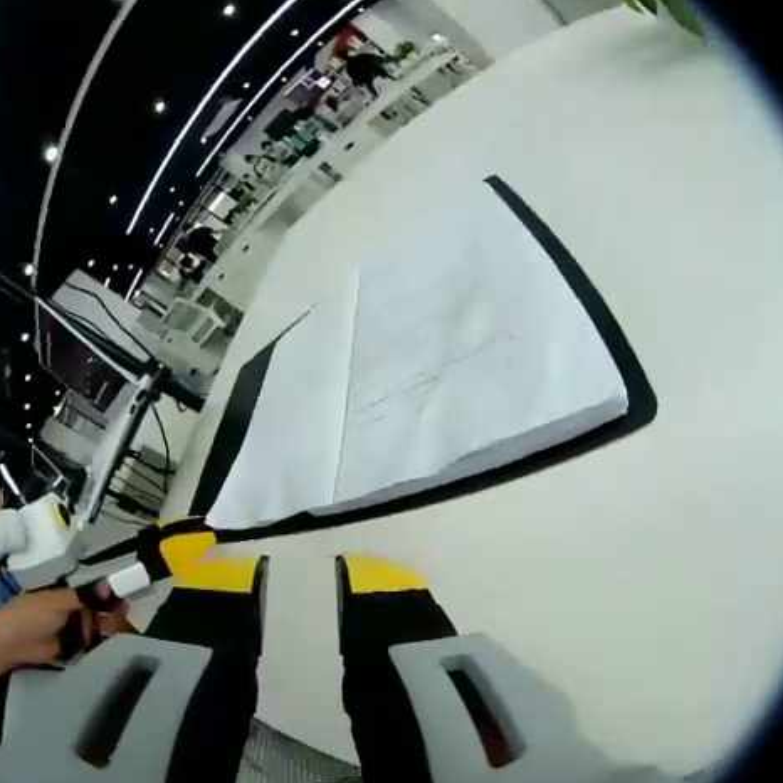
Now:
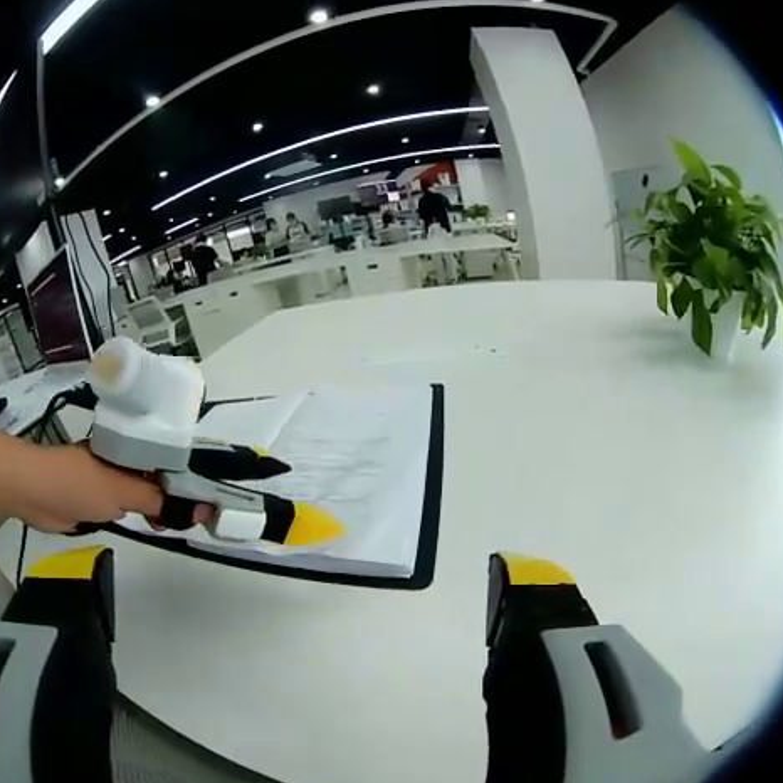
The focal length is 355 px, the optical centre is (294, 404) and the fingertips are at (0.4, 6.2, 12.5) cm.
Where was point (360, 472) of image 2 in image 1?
[473, 307]
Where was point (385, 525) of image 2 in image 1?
[559, 347]
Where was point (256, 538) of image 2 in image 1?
[392, 468]
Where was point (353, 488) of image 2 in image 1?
[474, 330]
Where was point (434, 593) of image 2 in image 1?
[672, 414]
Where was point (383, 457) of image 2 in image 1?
[485, 270]
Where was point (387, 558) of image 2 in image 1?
[584, 400]
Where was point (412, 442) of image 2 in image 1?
[508, 237]
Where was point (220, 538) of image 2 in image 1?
[348, 492]
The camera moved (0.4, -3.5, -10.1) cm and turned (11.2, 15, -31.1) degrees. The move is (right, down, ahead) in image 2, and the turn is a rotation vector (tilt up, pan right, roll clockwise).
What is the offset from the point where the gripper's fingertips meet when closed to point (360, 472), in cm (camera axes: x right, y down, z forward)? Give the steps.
Match in image 1: (473, 307)
Lens distortion: too large to triangulate
Depth ≈ 33.8 cm
Right of the camera ≈ 6.4 cm
Down from the camera ≈ 6.7 cm
Offset = (right, down, depth) - fingertips = (6.4, 6.7, 33.8) - (0.4, 6.2, 12.5) = (6.0, 0.5, 21.3) cm
Between the fingers? no
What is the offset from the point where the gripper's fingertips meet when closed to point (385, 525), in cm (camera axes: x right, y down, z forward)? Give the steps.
Match in image 1: (559, 347)
Lens distortion: too large to triangulate
Depth ≈ 26.7 cm
Right of the camera ≈ 7.3 cm
Down from the camera ≈ 9.7 cm
Offset = (right, down, depth) - fingertips = (7.3, 9.7, 26.7) - (0.4, 6.2, 12.5) = (6.9, 3.5, 14.2) cm
Between the fingers? no
